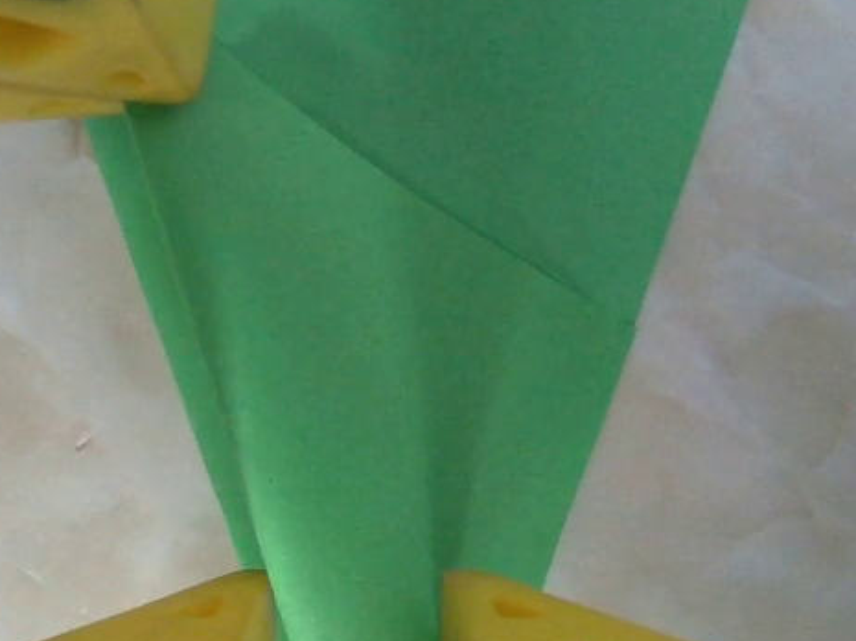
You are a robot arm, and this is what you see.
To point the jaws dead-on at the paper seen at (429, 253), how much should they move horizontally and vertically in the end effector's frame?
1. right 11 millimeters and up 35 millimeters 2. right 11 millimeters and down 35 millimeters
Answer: 1
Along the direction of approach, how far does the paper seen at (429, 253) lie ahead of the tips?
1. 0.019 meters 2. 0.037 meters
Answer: 2
